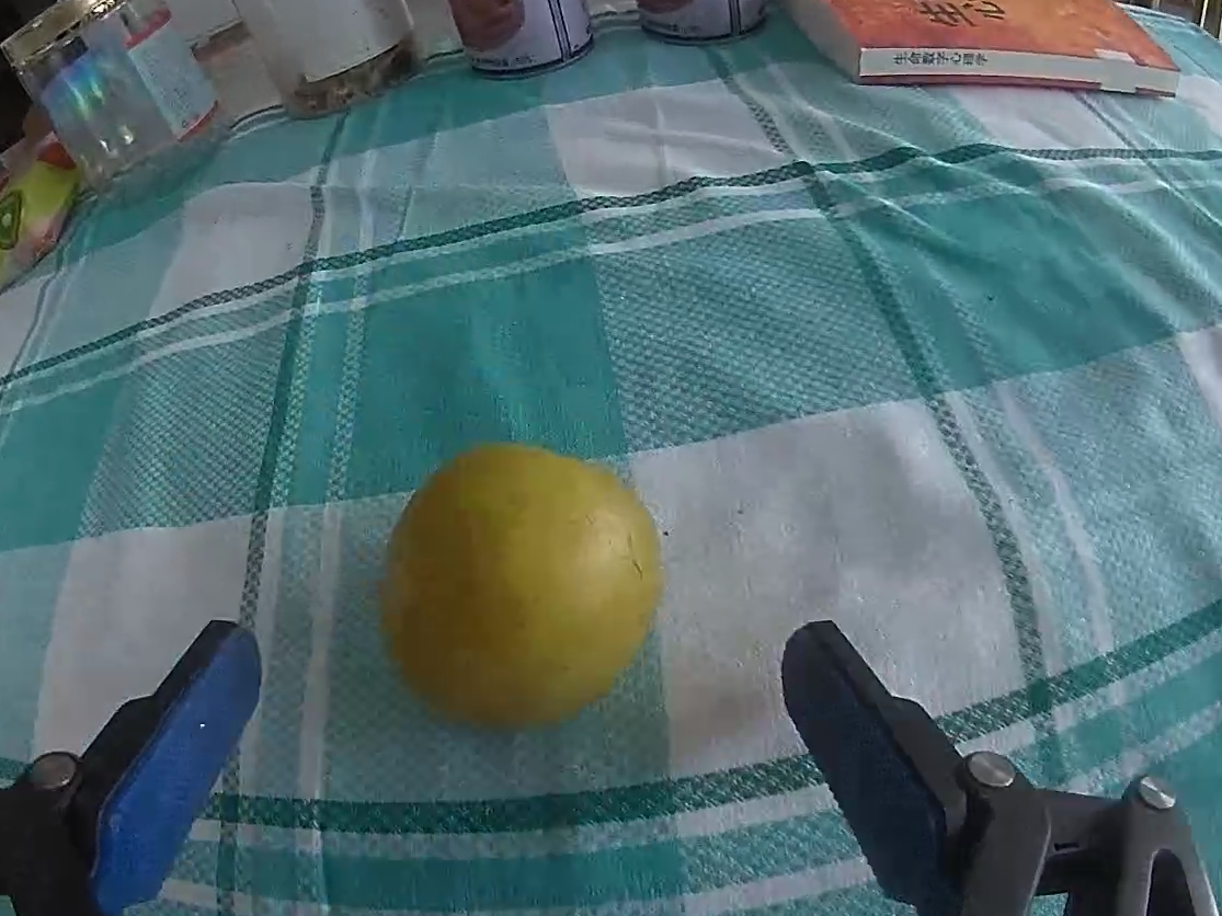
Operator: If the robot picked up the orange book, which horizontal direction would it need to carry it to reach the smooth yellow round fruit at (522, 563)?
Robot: left
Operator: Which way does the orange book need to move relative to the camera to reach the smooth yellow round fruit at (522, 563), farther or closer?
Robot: closer
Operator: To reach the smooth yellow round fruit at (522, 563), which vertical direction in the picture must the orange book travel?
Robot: down
